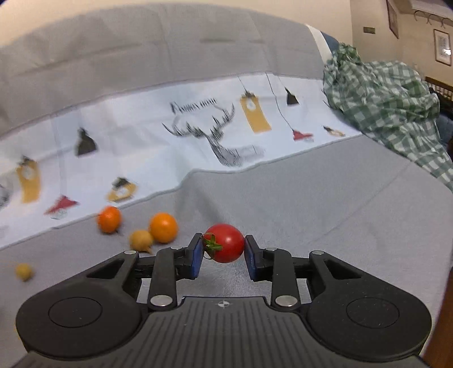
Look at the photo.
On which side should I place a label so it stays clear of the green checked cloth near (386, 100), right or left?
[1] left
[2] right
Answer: 1
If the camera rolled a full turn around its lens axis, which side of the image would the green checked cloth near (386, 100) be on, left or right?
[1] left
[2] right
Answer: 2
